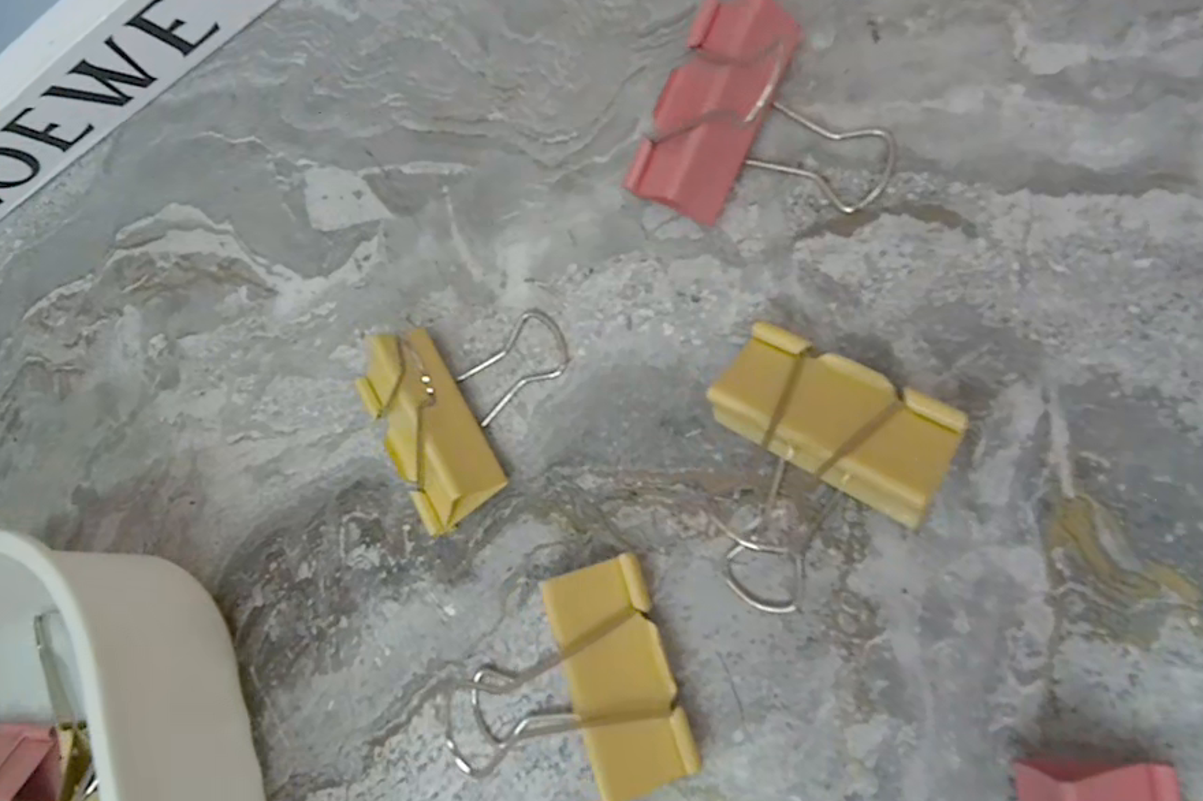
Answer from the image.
how long is the thing, the yellow clip at column 805, row 403
[1] 5.1 cm [2] 10.1 cm
1
The yellow clip at column 805, row 403 — depth?
[1] 97.7 cm [2] 20.8 cm [3] 45.1 cm
2
